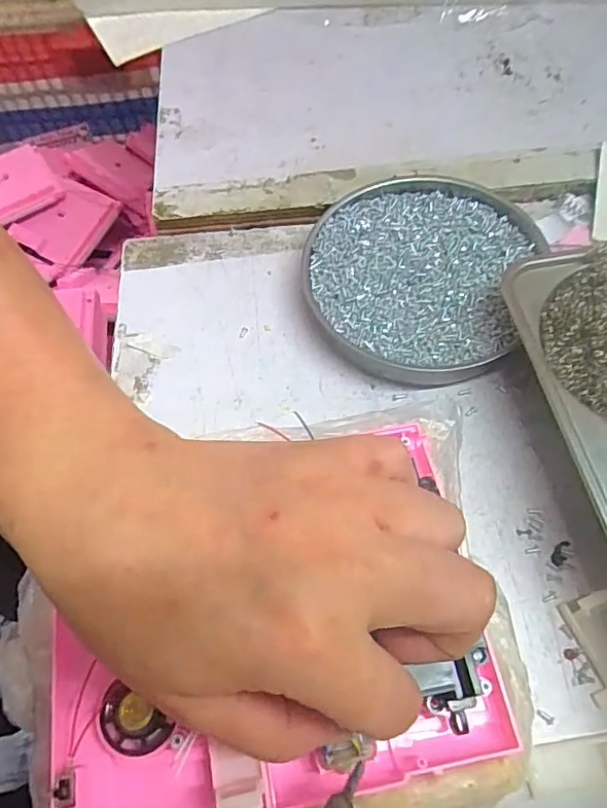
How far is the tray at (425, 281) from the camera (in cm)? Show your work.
Opposite edges: (302, 250), (549, 250)
True size ≈ 14.2 cm
Size in the image = 549 - 302 = 247 px
Focal length ≈ 580 px
Depth = focal length · true size / size in the image = 580 · 14.2 / 247 = 33.3 cm
